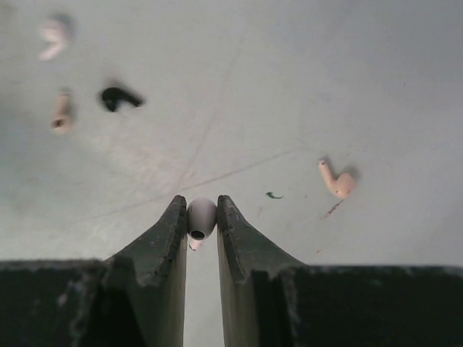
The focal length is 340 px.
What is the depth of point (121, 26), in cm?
22.9
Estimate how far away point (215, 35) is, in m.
0.222
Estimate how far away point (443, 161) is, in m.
0.230
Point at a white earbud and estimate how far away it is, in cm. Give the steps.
Position in the image: (53, 29)
Opposite edges: (54, 19), (54, 57)
Size in pixels = 57 - 19 = 38 px
Real size ~ 2.6 cm
Distance from the camera = focal length * real size / size in pixels = 340 * 2.6 / 38 = 23.3 cm
